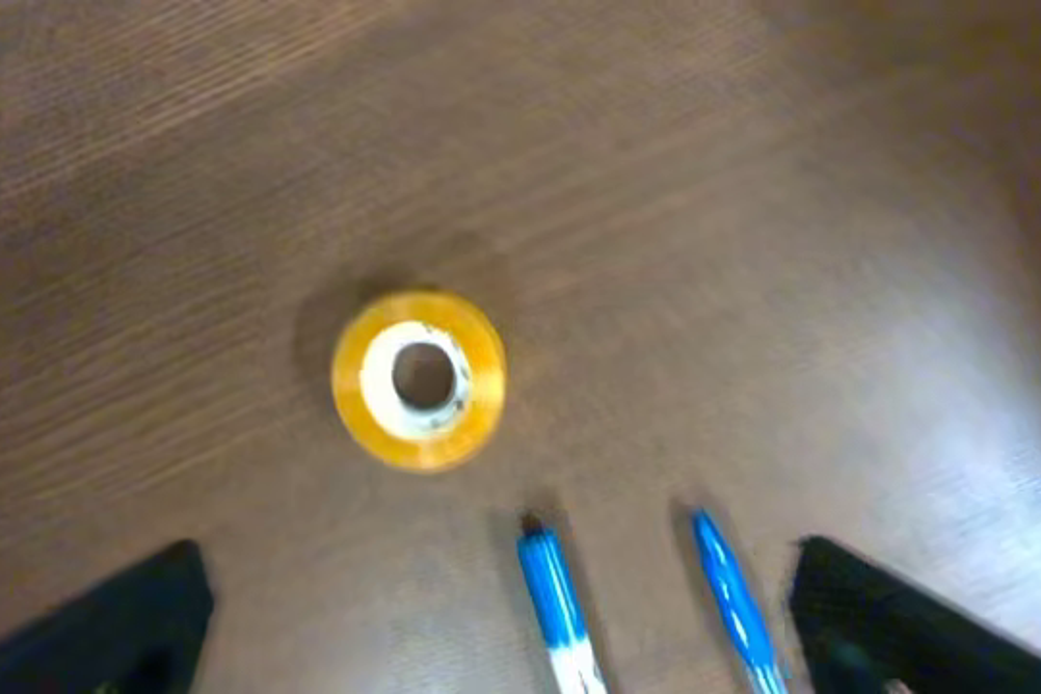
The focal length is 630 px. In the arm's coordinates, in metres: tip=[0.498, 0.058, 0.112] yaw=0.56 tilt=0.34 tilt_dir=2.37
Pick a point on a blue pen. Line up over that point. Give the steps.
Blue pen: pixel (741, 613)
Spot straight below the gripper: (535, 404)
Offset right in the image ≈ 0.071 m
Offset up in the image ≈ -0.069 m
Image right, in the arm's axes = (cos(yaw), sin(yaw)) = (cos(0.56), sin(0.56)) = (0.847, 0.531)
Image up, in the arm's axes = (-sin(yaw), cos(yaw)) = (-0.531, 0.847)
Move = offset right · image right + offset up · image up = 0.071 · (0.847, 0.531) + (-0.069) · (-0.531, 0.847) = (0.097, -0.021) m
New position = tip + move = (0.498, 0.058) + (0.097, -0.021) = (0.595, 0.037) m
Distance to move = √(0.097² + (-0.021)²) = 0.099 m
Lined up before moving (within 0.02 m)? 0.099 ≥ 0.02, so no
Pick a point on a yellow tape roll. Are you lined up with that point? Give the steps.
Yellow tape roll: pixel (423, 440)
Spot straight below the gripper: (535, 404)
Offset right in the image ≈ -0.034 m
Offset up in the image ≈ -0.007 m
Image right, in the arm's axes = (cos(yaw), sin(yaw)) = (cos(0.56), sin(0.56)) = (0.847, 0.531)
Image up, in the arm's axes = (-sin(yaw), cos(yaw)) = (-0.531, 0.847)
Move = offset right · image right + offset up · image up = -0.034 · (0.847, 0.531) + (-0.007) · (-0.531, 0.847) = (-0.025, -0.024) m
New position = tip + move = (0.498, 0.058) + (-0.025, -0.024) = (0.473, 0.034) m
Distance to move = √((-0.025)² + (-0.024)²) = 0.035 m
Lined up (within 0.02 m)? 0.035 ≥ 0.02, so no
